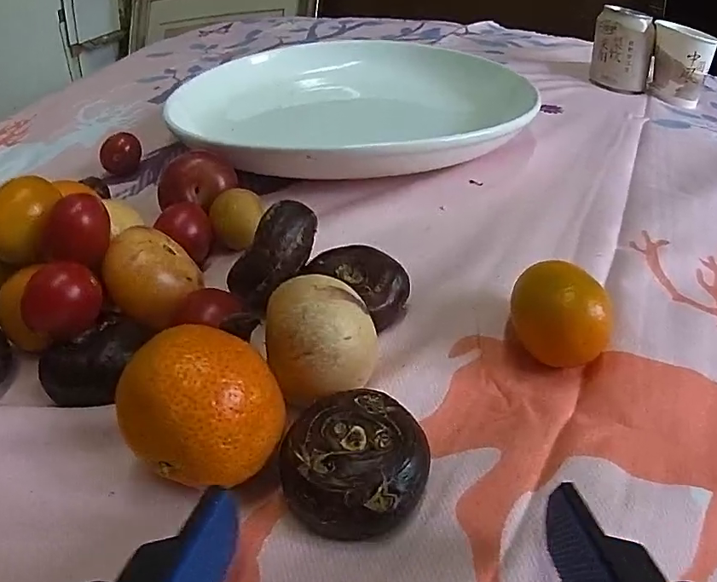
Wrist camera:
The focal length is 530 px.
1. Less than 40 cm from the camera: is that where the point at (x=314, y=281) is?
Yes
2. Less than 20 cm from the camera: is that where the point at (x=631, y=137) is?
No
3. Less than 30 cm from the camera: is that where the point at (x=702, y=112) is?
No
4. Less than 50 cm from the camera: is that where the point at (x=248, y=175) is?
Yes
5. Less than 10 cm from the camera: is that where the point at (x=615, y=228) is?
No
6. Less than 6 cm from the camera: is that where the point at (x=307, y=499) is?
No
